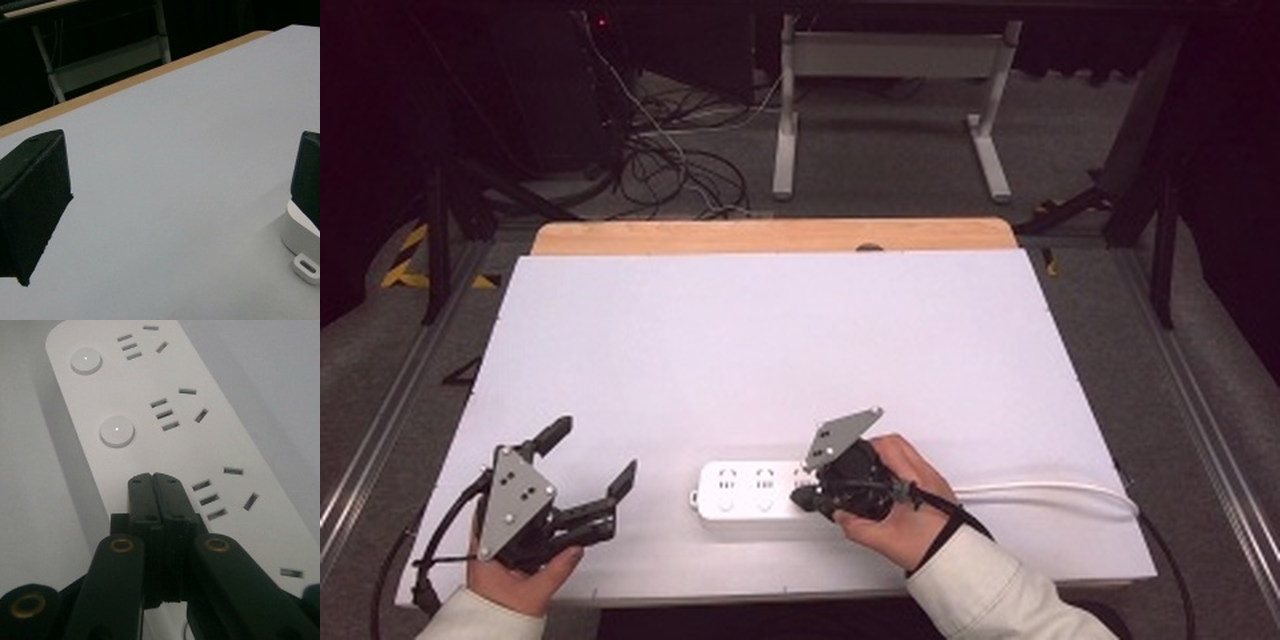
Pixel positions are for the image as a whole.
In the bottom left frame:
**Question:** I'm about to grab the round button at pixel column 116, row 431. How wide is it (mm)?
**Answer:** I'd say 14 millimeters.

**Question:** Estimate how far from the lens the round button at pixel column 116, row 431 is. Report lengths in mm.
**Answer:** 124 millimeters or so.

